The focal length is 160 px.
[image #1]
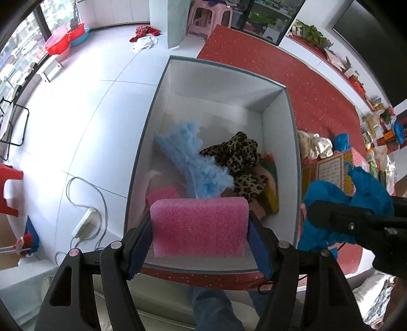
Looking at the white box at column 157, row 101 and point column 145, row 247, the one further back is the white box at column 157, row 101.
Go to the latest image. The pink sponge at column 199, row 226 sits ten centimetres from the camera.
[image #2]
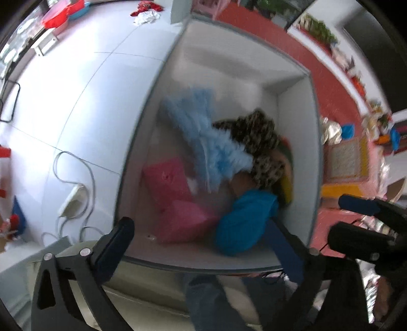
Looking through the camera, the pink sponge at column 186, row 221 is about fourteen centimetres away.
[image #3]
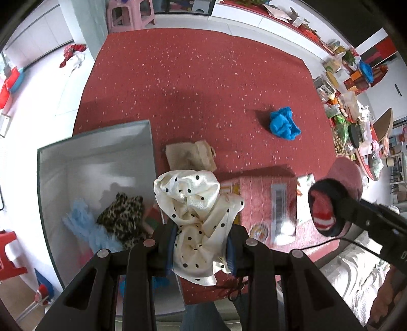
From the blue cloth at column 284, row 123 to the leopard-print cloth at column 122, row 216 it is thirty-five centimetres.
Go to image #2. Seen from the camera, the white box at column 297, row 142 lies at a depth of nineteen centimetres.
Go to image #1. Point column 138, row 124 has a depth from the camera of eighty-three centimetres.
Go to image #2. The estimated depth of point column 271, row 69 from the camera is nineteen centimetres.
